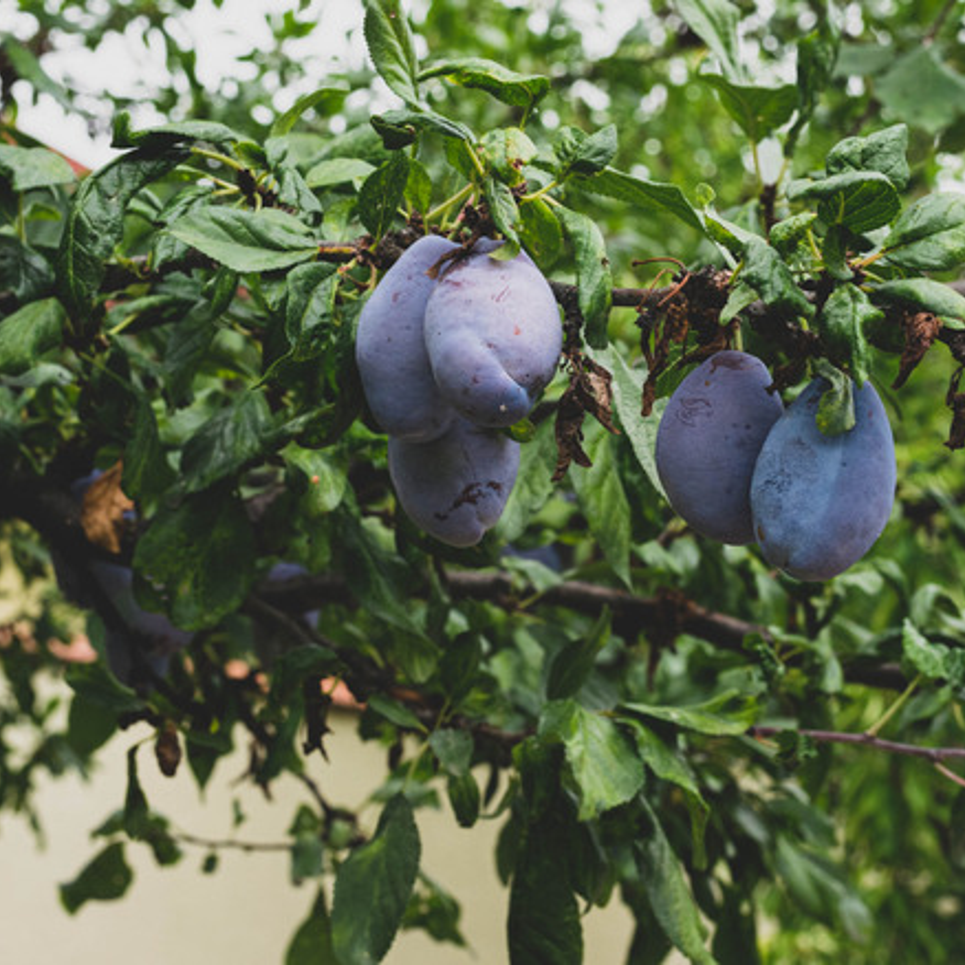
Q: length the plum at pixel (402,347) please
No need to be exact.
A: 5 centimeters
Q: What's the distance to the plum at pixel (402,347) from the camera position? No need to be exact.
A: 42 centimeters
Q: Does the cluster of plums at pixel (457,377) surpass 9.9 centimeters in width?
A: no
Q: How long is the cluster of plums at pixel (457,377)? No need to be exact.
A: 8 centimeters
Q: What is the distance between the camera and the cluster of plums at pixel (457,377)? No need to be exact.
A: 40 centimeters
